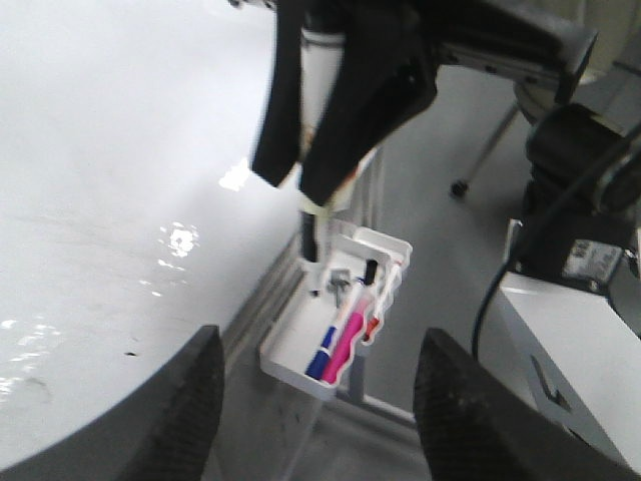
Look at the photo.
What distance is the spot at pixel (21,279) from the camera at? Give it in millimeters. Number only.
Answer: 253
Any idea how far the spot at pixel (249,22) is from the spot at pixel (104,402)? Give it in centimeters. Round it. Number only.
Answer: 33
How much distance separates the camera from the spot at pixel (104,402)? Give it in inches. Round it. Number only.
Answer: 10
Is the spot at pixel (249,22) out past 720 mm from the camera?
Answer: no
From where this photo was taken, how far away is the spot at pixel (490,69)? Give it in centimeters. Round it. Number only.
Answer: 19
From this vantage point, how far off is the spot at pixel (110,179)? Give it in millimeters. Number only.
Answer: 305
